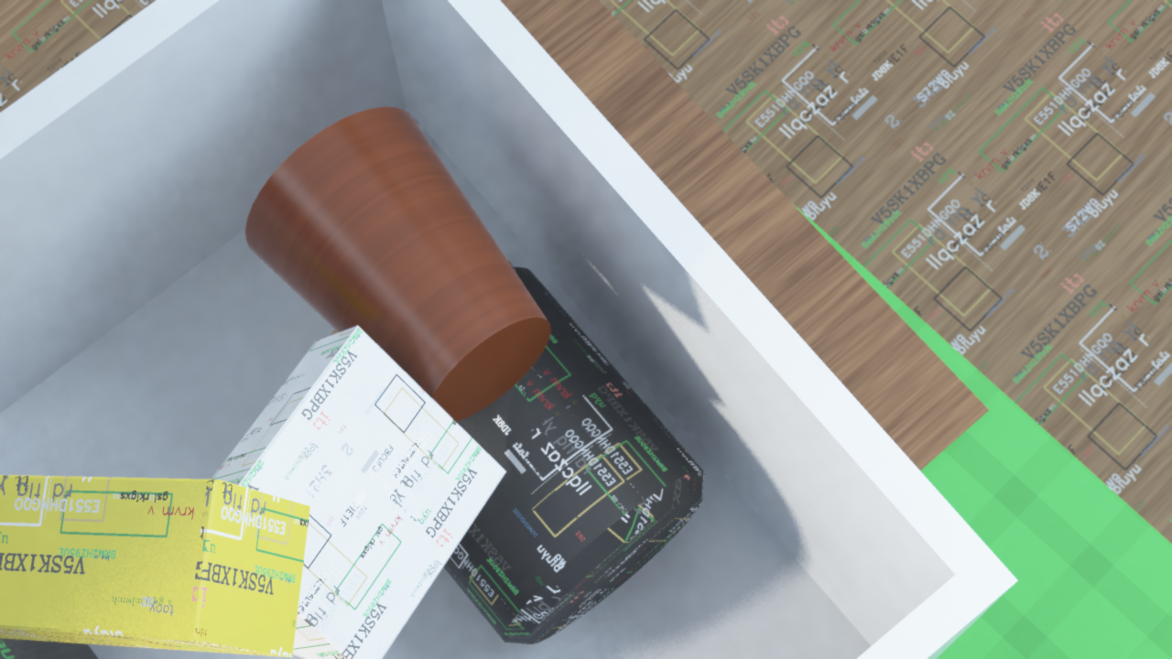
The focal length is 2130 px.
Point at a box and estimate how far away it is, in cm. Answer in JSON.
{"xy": [363, 491], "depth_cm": 62.7}
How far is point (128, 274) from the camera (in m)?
0.768
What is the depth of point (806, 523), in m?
0.717
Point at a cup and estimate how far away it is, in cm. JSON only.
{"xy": [399, 258], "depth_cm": 65.0}
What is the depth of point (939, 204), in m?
1.720
